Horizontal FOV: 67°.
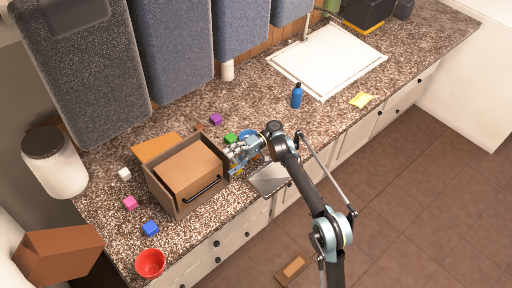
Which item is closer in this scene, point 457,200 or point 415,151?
point 457,200

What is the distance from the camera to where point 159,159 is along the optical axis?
5.290 ft

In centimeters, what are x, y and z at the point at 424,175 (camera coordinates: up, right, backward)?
(-24.2, 129.5, -296.9)

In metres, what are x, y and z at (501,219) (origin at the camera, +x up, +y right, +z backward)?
(-0.540, 1.755, -2.761)

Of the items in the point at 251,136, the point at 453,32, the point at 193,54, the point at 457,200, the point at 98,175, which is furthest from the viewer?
the point at 457,200

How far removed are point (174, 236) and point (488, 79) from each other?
253.7cm

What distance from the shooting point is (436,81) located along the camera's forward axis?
3166mm

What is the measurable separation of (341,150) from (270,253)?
843 mm

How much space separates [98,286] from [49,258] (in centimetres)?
112.1

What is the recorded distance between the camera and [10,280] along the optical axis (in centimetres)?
113.6

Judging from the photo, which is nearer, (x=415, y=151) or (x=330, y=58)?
(x=330, y=58)

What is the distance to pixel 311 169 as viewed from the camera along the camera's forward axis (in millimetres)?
2455

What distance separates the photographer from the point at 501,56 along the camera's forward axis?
105.55 inches

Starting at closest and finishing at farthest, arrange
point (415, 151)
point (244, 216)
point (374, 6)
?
point (244, 216), point (374, 6), point (415, 151)

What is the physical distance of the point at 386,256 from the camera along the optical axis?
254.9cm

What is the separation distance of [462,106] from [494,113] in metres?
0.24

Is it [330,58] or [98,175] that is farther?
[330,58]

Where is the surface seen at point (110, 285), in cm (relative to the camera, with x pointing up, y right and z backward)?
(-86.3, -88.7, -235.5)

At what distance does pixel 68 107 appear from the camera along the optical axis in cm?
120.5

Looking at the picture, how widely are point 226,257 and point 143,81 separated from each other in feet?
4.67

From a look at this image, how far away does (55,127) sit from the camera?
60.50 inches

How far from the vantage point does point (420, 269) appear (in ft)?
8.22

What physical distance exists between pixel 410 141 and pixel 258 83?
1.63 meters
